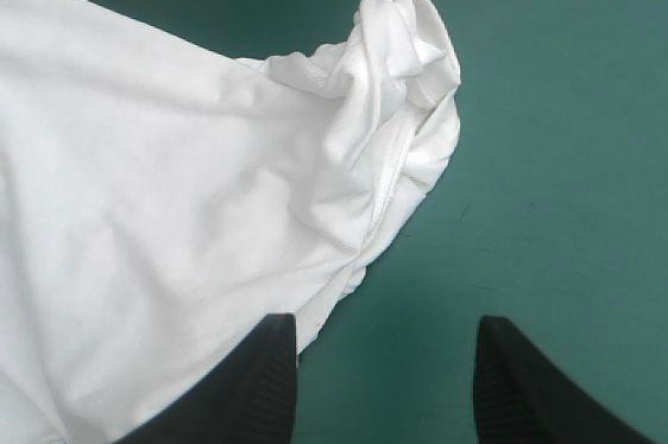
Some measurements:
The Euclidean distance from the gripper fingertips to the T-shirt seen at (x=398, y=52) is 23 centimeters.
